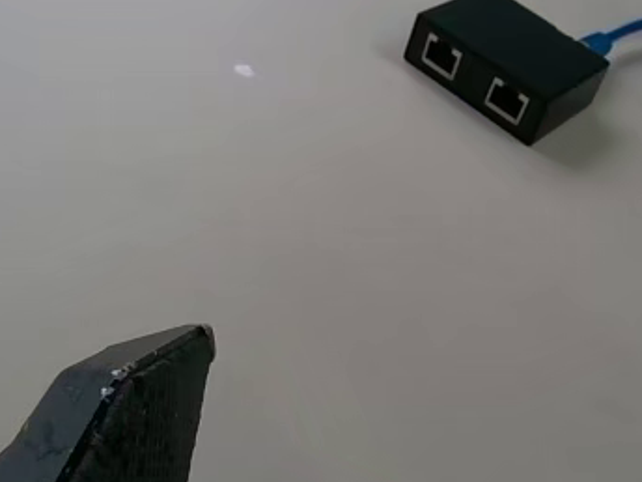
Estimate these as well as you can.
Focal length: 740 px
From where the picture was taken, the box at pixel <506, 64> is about 245 mm away.
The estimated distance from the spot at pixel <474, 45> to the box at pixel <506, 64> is 13 mm.
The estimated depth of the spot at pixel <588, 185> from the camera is 238 mm.
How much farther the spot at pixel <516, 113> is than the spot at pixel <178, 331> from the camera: 151 mm.
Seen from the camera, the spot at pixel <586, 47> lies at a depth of 265 mm.
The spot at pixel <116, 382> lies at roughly 74 mm from the camera.
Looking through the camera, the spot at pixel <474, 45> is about 249 mm away.
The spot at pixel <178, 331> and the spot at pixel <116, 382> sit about 20 mm from each other.
